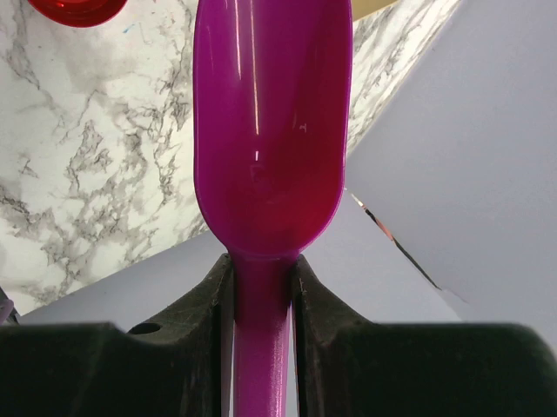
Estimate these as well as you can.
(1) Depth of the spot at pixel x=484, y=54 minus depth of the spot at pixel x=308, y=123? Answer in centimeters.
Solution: The spot at pixel x=484, y=54 is farther by 45.9 centimetres.
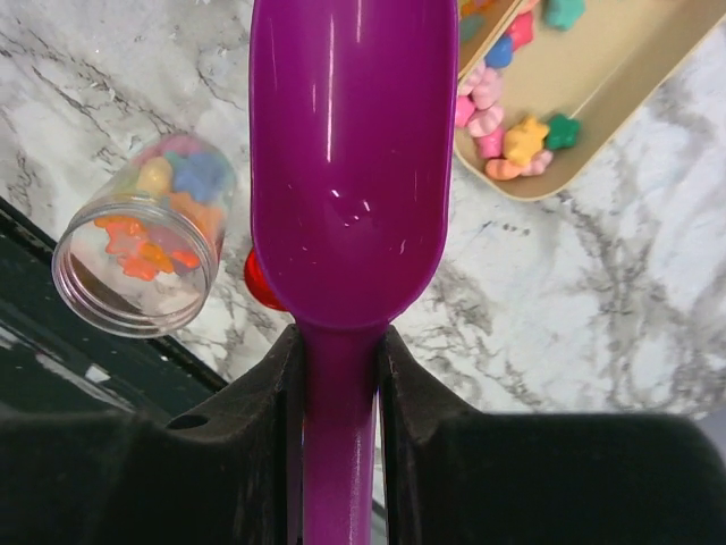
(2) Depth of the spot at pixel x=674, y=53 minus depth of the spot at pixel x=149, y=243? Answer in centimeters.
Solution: The spot at pixel x=674, y=53 is farther by 5.8 centimetres.
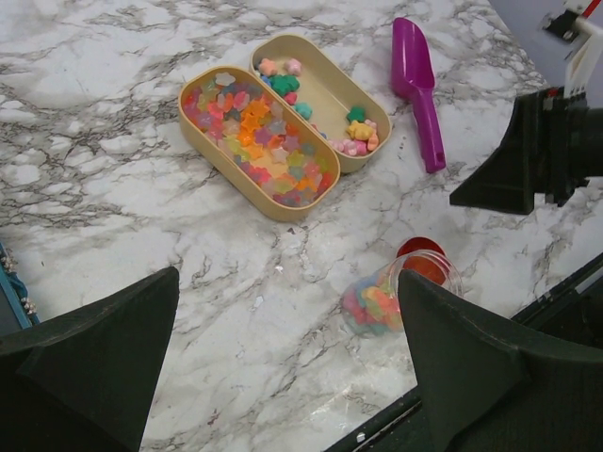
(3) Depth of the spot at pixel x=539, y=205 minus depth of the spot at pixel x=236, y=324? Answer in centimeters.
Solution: The spot at pixel x=539, y=205 is farther by 18.8 centimetres.
